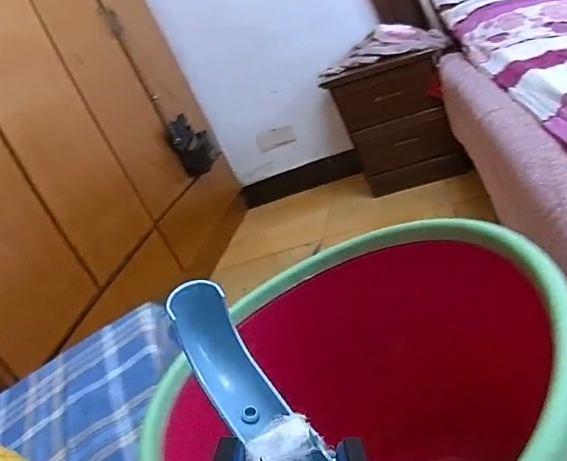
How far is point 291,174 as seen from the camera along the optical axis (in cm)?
231.0

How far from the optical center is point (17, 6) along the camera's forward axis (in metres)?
1.219

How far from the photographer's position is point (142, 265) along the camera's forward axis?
148.6cm

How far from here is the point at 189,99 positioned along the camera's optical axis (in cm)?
210.6

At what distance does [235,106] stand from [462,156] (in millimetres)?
1061

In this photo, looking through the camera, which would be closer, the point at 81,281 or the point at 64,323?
the point at 64,323

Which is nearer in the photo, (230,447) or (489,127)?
(230,447)

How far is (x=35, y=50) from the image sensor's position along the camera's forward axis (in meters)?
1.264

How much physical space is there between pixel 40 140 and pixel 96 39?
58.5 centimetres

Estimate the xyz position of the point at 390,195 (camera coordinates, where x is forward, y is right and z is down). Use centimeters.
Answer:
(188.6, 42.7, -14.7)

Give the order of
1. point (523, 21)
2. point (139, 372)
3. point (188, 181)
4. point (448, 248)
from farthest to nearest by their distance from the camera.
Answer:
point (188, 181) > point (523, 21) > point (139, 372) > point (448, 248)

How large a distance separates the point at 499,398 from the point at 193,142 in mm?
1744

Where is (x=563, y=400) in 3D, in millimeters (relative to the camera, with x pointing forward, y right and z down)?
(150, 108, 60)

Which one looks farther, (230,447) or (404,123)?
(404,123)

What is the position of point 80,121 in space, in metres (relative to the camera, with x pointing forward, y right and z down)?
(1.392, -0.635, -0.370)

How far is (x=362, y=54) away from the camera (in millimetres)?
1770

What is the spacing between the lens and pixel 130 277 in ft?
4.650

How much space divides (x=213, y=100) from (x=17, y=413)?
77.86 inches

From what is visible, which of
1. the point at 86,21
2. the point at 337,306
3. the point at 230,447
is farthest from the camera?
the point at 86,21

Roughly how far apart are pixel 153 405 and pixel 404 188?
1.726 m

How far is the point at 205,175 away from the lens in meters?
2.060

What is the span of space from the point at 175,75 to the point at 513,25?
141.9 centimetres

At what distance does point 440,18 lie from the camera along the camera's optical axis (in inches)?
66.40
